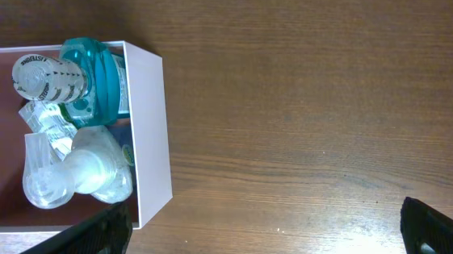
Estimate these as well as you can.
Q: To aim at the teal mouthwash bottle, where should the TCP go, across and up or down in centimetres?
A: Left: 13.7 cm / up: 1.6 cm
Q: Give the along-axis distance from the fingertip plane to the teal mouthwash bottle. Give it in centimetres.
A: 12.2 cm
